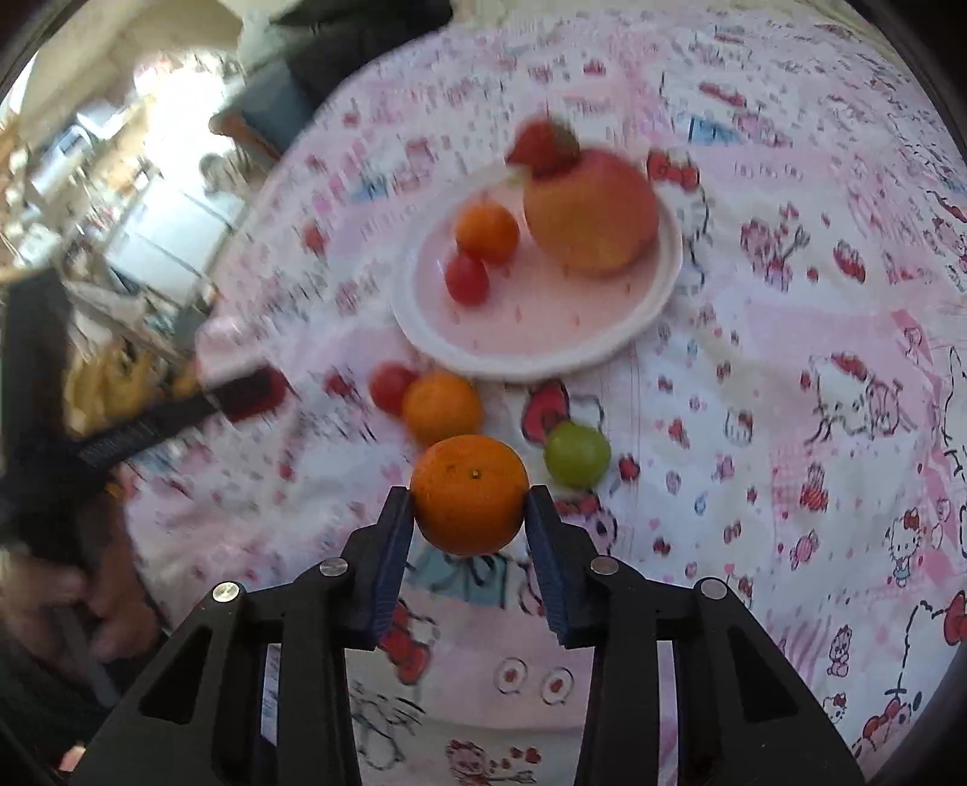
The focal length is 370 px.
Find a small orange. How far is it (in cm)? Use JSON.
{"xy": [468, 484], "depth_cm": 11.0}
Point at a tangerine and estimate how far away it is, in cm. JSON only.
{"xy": [488, 233], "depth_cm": 22.6}
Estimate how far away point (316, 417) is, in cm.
25.8
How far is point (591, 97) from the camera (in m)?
0.26
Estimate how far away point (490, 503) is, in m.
0.11
